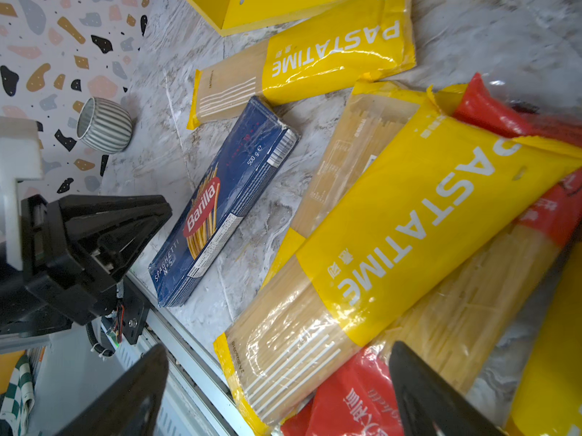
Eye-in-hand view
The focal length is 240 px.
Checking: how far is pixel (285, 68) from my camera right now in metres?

0.263 metres

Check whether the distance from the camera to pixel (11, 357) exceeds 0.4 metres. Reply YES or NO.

YES

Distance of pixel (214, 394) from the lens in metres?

0.286 metres

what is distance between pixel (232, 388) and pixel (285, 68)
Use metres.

0.300 metres

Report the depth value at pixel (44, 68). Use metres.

0.494 metres

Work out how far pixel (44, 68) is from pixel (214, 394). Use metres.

0.694 metres

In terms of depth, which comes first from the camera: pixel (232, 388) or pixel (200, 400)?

pixel (232, 388)

